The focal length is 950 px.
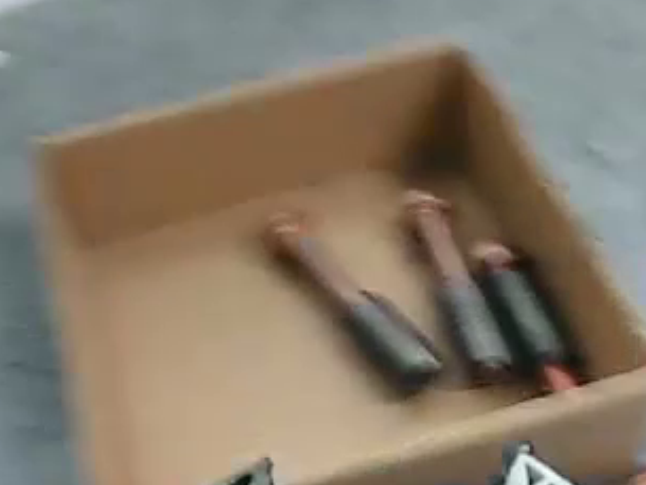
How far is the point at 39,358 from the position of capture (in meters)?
0.33

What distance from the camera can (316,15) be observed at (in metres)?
0.43

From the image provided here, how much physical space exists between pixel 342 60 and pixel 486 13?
67mm

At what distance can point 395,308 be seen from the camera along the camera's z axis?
312 mm

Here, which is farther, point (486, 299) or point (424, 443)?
point (486, 299)

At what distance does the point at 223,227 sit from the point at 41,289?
0.07m

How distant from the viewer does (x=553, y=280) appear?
30.5 cm

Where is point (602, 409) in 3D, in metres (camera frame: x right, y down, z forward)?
(0.073, 0.044, 0.246)

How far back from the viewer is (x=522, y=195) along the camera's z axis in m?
0.31

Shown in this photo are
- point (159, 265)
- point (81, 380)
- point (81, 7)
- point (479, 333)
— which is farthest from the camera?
point (81, 7)

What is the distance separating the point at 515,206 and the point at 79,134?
0.478ft

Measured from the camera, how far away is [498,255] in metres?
0.32

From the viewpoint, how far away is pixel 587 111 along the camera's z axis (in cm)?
38.3

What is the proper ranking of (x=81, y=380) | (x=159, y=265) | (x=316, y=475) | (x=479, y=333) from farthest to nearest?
(x=159, y=265)
(x=479, y=333)
(x=81, y=380)
(x=316, y=475)

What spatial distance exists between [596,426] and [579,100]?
0.17 meters

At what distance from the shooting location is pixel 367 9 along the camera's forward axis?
0.43 metres

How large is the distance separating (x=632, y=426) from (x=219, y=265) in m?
0.15

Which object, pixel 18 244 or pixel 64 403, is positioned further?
pixel 18 244

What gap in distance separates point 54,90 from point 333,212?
0.14 metres

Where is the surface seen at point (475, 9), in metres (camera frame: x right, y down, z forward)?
(0.066, -0.101, 0.429)

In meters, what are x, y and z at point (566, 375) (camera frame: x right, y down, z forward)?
(0.076, 0.041, 0.295)

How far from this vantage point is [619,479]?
10.99 inches

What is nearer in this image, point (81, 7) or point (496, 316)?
point (496, 316)
